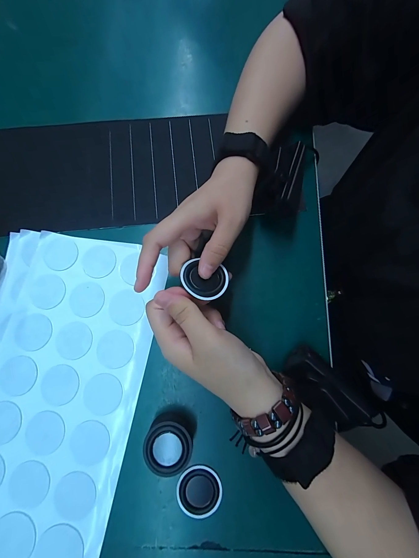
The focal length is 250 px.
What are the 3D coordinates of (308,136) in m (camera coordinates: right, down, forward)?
(0.125, -0.180, 0.314)

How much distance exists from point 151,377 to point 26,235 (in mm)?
200

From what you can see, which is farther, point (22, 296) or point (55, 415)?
point (22, 296)

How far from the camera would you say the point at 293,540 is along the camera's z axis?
0.701ft

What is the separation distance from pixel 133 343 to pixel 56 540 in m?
0.165

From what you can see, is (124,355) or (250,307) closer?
(124,355)

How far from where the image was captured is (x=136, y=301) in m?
0.251

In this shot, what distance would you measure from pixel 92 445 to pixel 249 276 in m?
0.216

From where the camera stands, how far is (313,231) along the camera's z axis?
0.269 m

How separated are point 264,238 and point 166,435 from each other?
20.5cm

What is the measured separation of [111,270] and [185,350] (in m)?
0.133

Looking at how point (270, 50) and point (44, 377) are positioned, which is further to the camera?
point (270, 50)

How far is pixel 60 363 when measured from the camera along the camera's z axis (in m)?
0.233

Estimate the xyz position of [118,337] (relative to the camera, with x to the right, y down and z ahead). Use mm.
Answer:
(-89, 58, 242)

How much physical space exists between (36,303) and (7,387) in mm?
80

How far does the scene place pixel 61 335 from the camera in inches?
9.43

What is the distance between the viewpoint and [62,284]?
0.825ft

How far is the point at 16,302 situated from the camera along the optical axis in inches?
9.64

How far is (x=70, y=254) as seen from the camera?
0.850 ft

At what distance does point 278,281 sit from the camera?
0.882ft

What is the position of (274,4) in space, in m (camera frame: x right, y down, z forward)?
(0.194, -0.818, 0.738)
